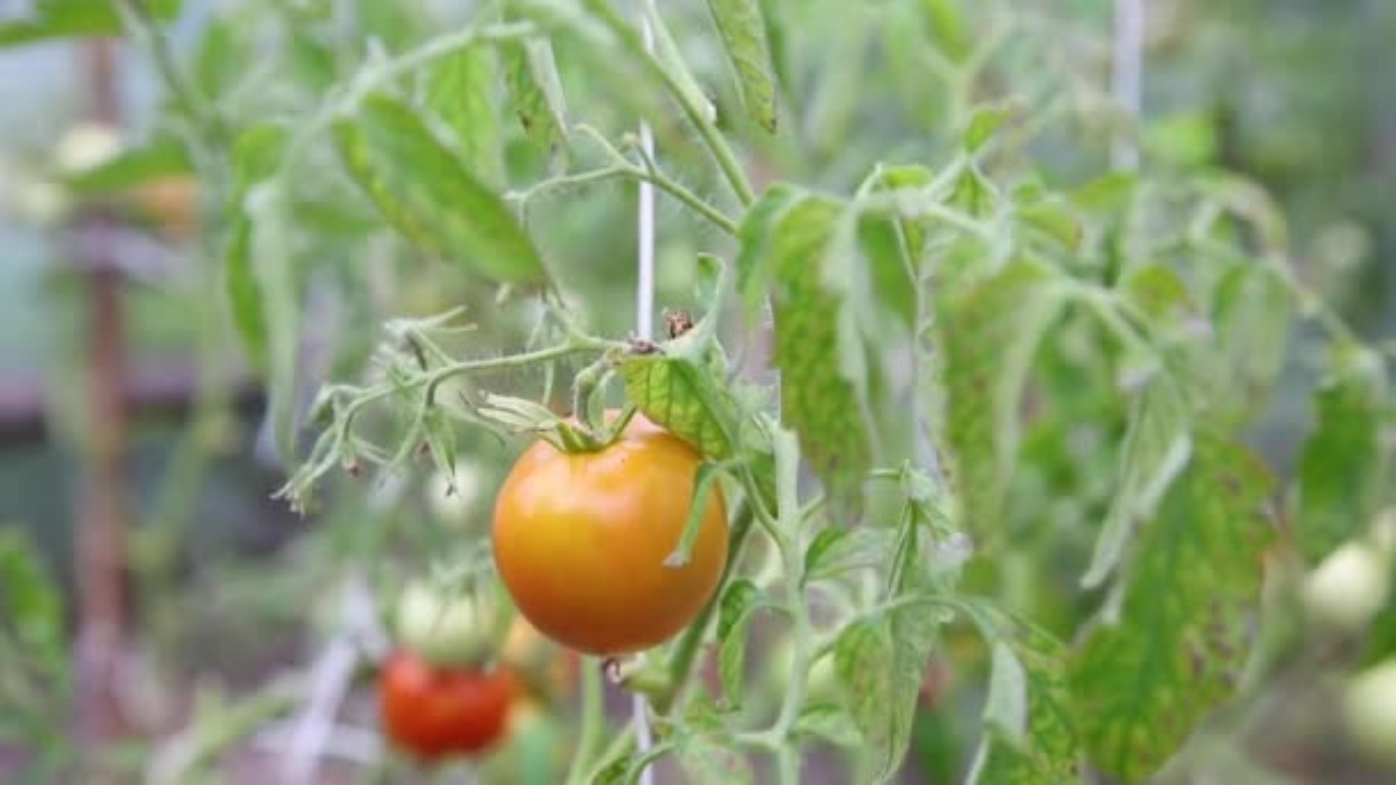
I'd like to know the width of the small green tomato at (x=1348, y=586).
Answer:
0.05 m.
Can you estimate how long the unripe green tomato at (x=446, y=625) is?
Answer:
0.05 m.
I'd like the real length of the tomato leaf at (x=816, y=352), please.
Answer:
0.08 m.
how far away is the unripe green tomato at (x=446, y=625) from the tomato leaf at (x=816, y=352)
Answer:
0.62 m.
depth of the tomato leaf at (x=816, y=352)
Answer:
0.65 m.
